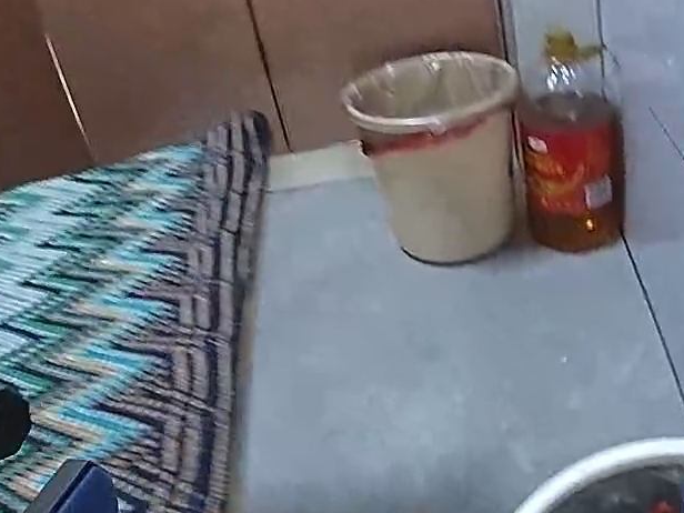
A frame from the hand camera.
> If I tell someone standing where the camera is to look right of the beige pail to find the oil bottle at (574, 157), is that correct advice?
yes
> On a mirror-reversed display of this view, which side of the oil bottle at (574, 157) would the beige pail show up on, left or right?
right
